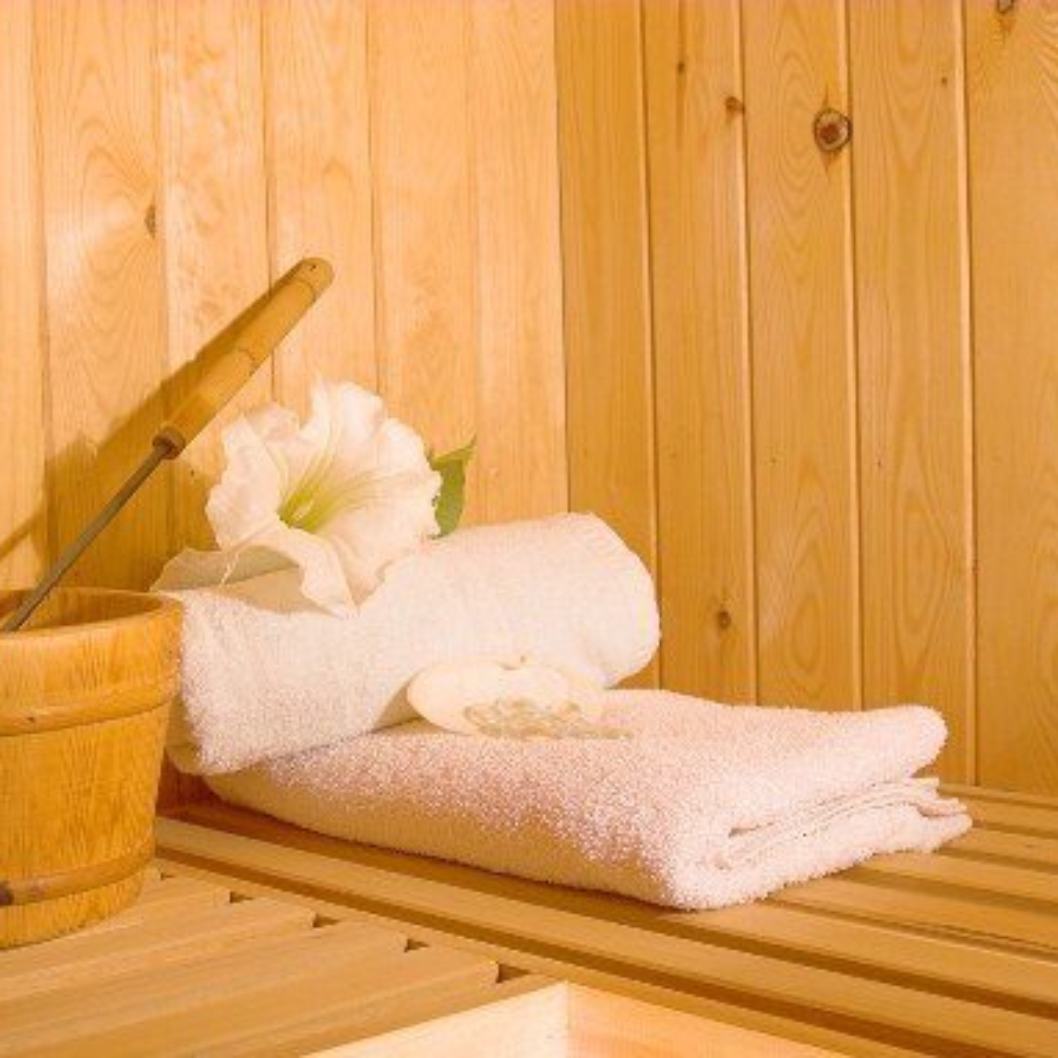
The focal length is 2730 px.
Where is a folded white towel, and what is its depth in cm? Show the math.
Pixel: (632, 796)
Endpoints: (222, 796), (954, 801)
Size in pixels = sqrt((954 - 222)^2 + (801 - 796)^2) = 732 px
Real size: about 36.3 cm
Depth = focal length * real size / size in pixels = 2730 * 36.3 / 732 = 135.4 cm
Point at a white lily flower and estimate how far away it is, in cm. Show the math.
Pixel: (317, 499)
Endpoints: (153, 585), (422, 450)
Size in pixels = sqrt((422 - 153)^2 + (585 - 450)^2) = 301 px
Real size: about 16.1 cm
Depth = focal length * real size / size in pixels = 2730 * 16.1 / 301 = 146.0 cm
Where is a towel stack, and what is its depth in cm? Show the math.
Pixel: (560, 793)
Endpoints: (184, 660), (965, 821)
Size in pixels = sqrt((965 - 184)^2 + (821 - 660)^2) = 797 px
Real size: about 41.7 cm
Depth = focal length * real size / size in pixels = 2730 * 41.7 / 797 = 142.8 cm
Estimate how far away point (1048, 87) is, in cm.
152.4
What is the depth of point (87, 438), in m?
1.541
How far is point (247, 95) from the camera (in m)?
1.624
